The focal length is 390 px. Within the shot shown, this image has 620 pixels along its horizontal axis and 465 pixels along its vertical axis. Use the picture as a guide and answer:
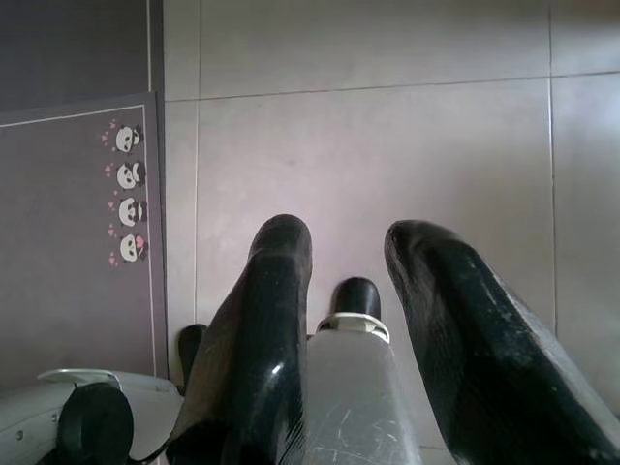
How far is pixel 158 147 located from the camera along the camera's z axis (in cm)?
70.5

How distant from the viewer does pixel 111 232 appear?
28.30 inches

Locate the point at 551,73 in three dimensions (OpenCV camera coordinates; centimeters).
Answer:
(36.7, -23.2, 60.0)

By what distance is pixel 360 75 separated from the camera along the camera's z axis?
0.649 metres

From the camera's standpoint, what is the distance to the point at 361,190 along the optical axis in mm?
643

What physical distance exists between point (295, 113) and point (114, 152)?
0.343m

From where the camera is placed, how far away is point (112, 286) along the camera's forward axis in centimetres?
71.8

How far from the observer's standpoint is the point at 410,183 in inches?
24.84

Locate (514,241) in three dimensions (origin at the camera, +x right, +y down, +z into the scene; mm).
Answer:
(314, 26, 606)

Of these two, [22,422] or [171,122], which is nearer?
[22,422]

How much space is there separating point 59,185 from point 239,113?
14.84 inches

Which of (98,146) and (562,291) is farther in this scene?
(98,146)

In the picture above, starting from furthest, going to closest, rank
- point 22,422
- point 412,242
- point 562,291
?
point 562,291 > point 22,422 > point 412,242

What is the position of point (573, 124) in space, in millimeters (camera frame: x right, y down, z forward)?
(393, -151, 592)

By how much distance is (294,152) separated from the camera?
0.664 meters

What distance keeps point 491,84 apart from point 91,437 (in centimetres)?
67.6

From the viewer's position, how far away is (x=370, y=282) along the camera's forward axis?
0.638 metres

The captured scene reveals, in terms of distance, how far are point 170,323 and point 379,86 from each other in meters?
0.541

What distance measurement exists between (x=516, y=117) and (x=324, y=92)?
0.306 m

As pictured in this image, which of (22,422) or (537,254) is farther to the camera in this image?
(537,254)

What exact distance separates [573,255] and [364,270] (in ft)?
1.026

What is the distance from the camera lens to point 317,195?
2.149 ft

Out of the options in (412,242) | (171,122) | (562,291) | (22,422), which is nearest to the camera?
(412,242)
